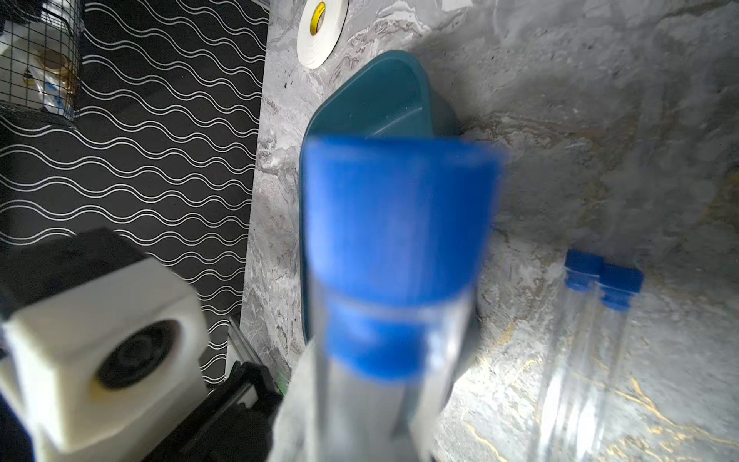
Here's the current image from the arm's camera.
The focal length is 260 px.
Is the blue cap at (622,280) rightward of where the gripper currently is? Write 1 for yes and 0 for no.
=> 1
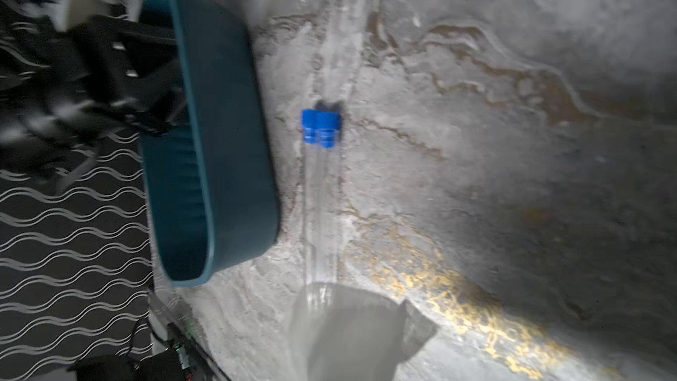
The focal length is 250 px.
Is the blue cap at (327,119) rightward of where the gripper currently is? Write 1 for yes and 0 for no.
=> 0
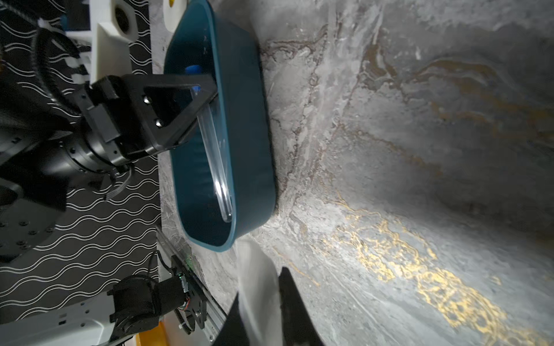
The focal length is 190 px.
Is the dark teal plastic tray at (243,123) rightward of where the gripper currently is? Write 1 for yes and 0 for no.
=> 0
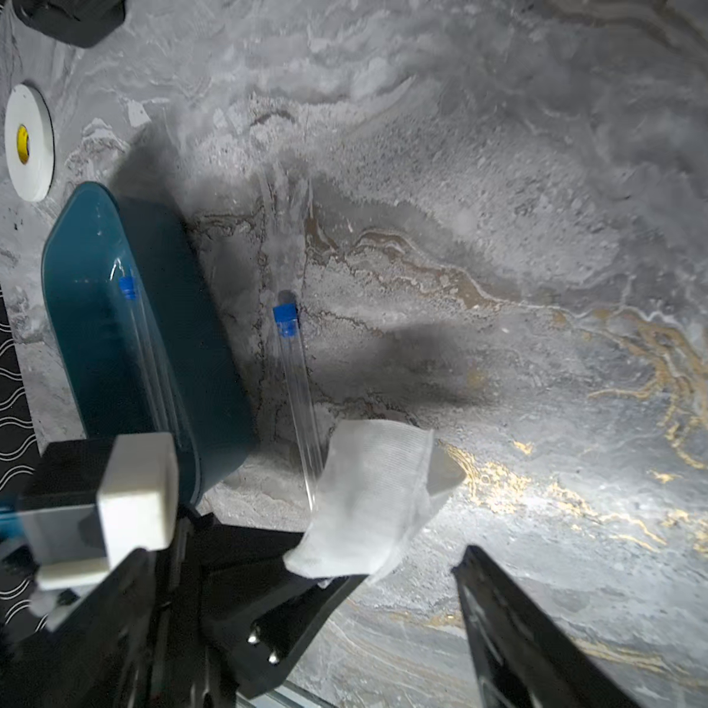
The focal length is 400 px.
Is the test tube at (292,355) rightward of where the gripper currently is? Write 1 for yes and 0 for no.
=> 0
